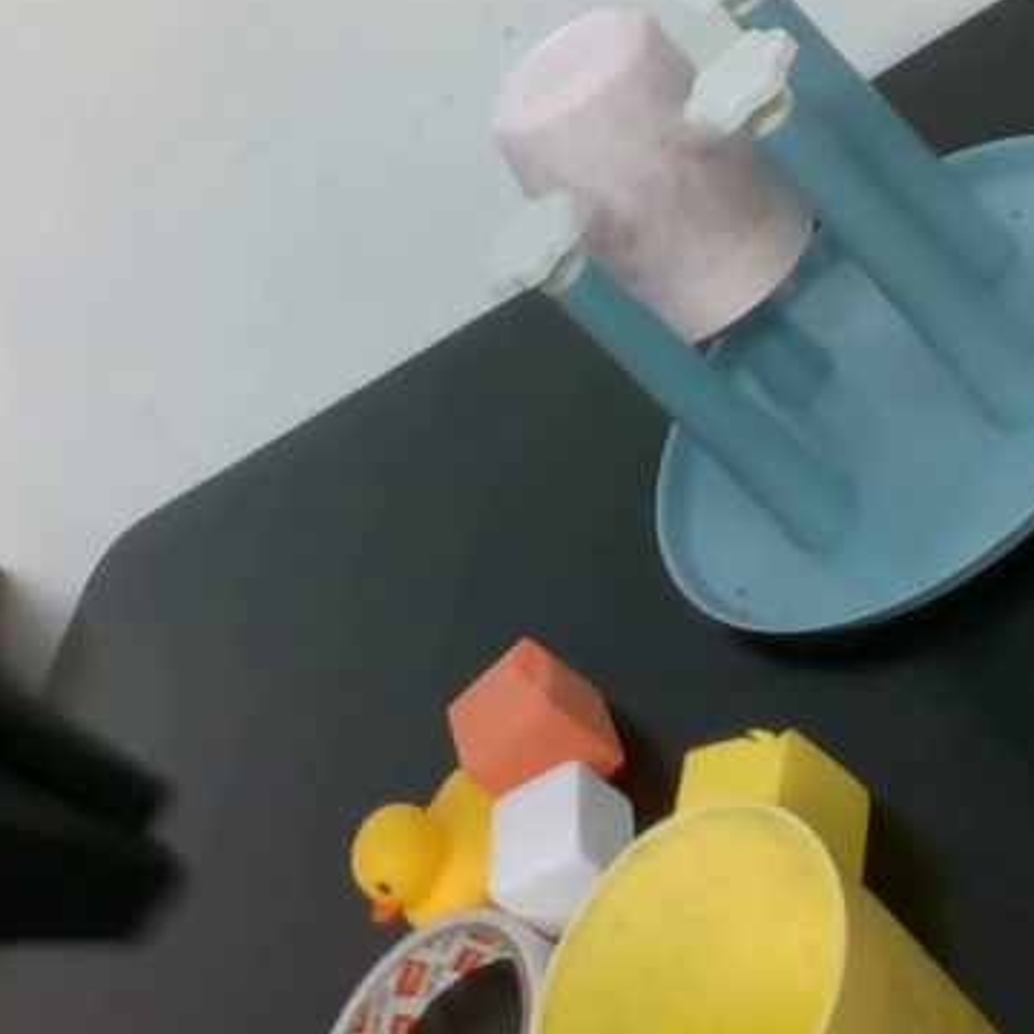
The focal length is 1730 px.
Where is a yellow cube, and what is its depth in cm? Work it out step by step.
Position in the image: (776, 768)
Edges: (690, 754), (867, 821)
Size in the image = sqrt((867 - 690)^2 + (821 - 754)^2) = 189 px
Physical size ≈ 4.4 cm
Distance from the camera = focal length * physical size / size in the image = 1730 * 4.4 / 189 = 40.3 cm
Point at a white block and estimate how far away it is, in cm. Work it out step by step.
Position in the image: (567, 822)
Edges: (500, 906), (598, 775)
Size in the image = sqrt((598 - 500)^2 + (906 - 775)^2) = 164 px
Physical size ≈ 4.1 cm
Distance from the camera = focal length * physical size / size in the image = 1730 * 4.1 / 164 = 43.2 cm
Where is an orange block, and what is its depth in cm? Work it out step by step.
Position in the image: (529, 716)
Edges: (451, 729), (604, 702)
Size in the image = sqrt((604 - 451)^2 + (729 - 702)^2) = 155 px
Physical size ≈ 4.3 cm
Distance from the camera = focal length * physical size / size in the image = 1730 * 4.3 / 155 = 48.0 cm
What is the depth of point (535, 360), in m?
0.652
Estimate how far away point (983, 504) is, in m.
0.429
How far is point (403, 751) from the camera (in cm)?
55.6
